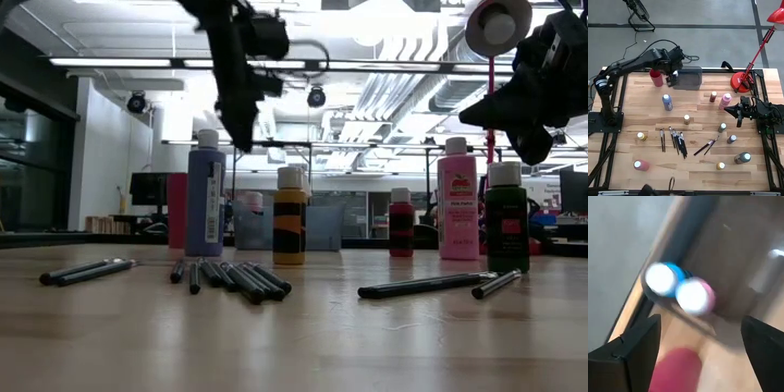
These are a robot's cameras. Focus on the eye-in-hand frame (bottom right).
The distance from the gripper fingertips to the pink bottle located at (694, 295) is what?

The pink bottle located at (694, 295) sits 0.046 m from the gripper's fingertips.

Determine whether the blue bottle located at (665, 279) is within 0.2 m of the end-effector fingertips.

Yes

